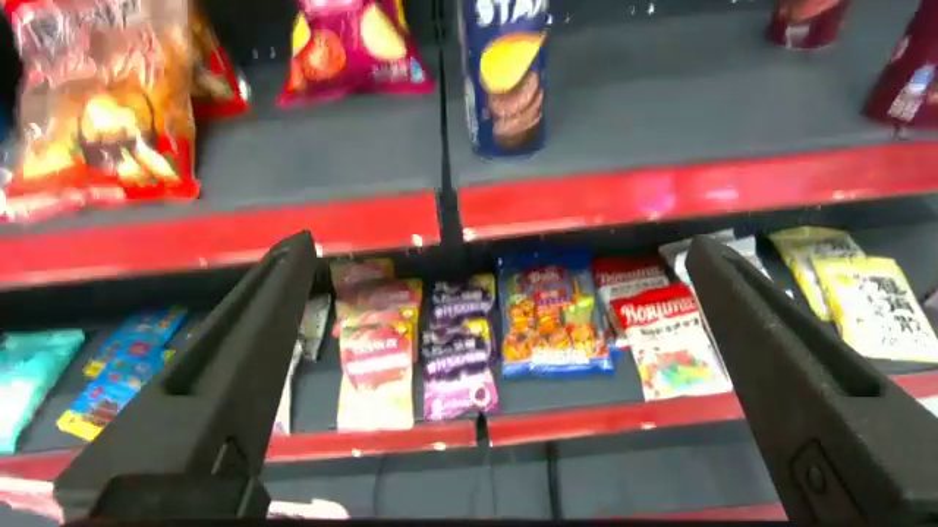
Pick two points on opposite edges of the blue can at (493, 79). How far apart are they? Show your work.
Physical span: about 6.2 cm
Endpoints: (463, 79), (544, 79)
Span in pixels = 544 - 463 = 81 px
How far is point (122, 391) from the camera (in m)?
0.725
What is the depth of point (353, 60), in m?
0.473
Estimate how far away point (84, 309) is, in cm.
87.0
